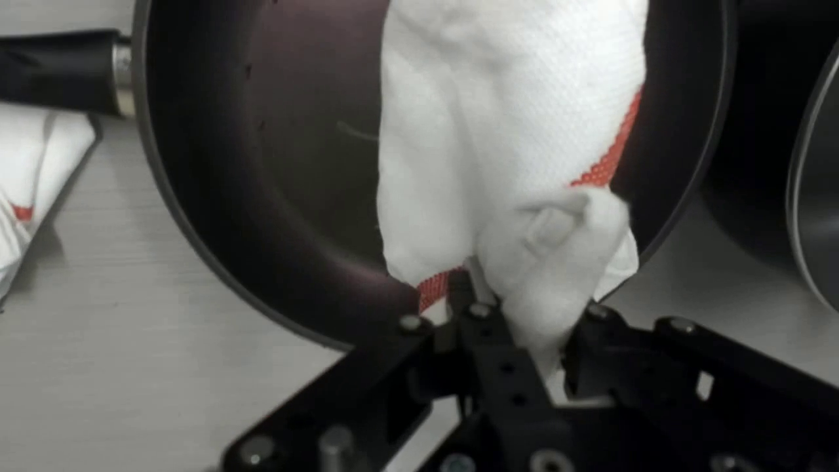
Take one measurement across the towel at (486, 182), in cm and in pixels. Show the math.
True span ~ 7.3 cm
Endpoints: (379, 179), (607, 187)
Apparent span = sqrt((607 - 379)**2 + (187 - 179)**2) = 228 px
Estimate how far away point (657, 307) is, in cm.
37.3
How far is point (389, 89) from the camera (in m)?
0.152
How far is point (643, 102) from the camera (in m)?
0.300
